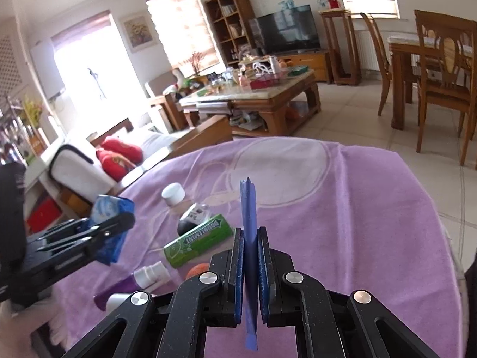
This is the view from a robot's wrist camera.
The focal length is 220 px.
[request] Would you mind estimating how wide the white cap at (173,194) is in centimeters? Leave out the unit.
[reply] 3.6
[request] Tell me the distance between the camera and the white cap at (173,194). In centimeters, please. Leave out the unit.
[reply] 33.0
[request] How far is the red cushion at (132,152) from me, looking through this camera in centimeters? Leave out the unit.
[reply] 163.9
